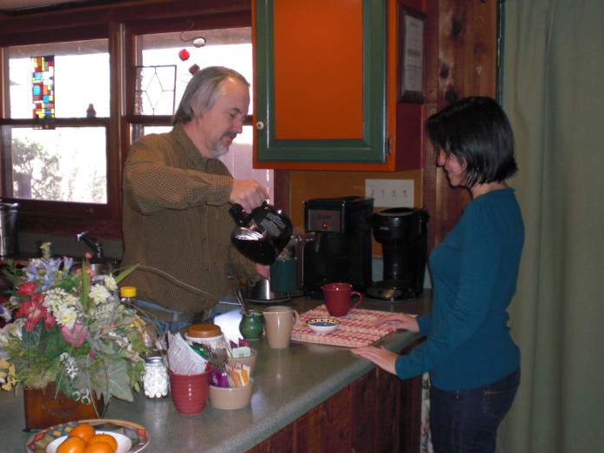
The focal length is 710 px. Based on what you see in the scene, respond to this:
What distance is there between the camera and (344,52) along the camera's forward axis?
2.66 metres

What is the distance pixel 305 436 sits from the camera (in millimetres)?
1771

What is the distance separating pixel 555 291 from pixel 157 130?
2176 millimetres

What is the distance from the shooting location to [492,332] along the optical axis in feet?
6.22

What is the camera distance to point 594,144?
2472 mm

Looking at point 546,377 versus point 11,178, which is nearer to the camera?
point 546,377

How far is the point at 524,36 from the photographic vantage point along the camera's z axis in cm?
256

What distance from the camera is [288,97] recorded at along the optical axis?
110 inches

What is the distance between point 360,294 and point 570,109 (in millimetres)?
984

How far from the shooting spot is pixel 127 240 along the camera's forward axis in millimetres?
2330

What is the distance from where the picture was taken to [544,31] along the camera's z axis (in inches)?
99.3

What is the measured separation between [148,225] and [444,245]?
0.95 meters

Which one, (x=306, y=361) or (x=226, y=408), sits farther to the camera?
(x=306, y=361)

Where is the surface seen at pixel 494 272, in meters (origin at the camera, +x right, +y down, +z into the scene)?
(0.48, 0.11, 1.78)

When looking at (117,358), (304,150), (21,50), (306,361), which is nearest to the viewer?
(117,358)

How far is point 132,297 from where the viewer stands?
65.0 inches

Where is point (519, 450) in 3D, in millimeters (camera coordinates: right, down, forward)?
(813, 837, 2670)

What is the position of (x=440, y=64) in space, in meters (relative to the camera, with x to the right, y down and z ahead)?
(0.56, -0.65, 2.88)

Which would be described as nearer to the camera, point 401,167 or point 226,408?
point 226,408

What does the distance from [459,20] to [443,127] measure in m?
1.07

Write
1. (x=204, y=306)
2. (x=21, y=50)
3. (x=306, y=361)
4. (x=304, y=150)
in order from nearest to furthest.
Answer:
(x=306, y=361) → (x=204, y=306) → (x=304, y=150) → (x=21, y=50)

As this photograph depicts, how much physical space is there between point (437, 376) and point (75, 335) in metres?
1.02

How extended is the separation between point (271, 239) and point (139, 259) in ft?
1.79
